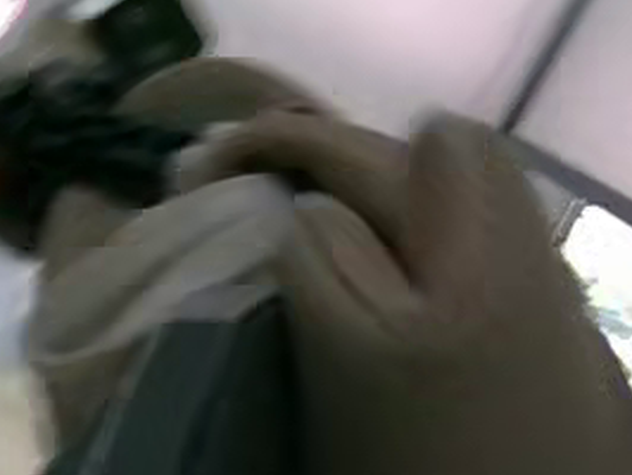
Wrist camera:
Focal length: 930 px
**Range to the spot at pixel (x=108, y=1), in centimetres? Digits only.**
33.3

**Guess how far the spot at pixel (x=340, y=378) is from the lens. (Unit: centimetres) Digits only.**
8.9

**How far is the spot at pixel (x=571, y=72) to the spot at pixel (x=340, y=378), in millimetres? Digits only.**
1107

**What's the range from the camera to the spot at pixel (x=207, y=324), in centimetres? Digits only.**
8.3

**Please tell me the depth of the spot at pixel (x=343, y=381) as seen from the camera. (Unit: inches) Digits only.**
3.5

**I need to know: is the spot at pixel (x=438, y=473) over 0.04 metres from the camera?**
yes

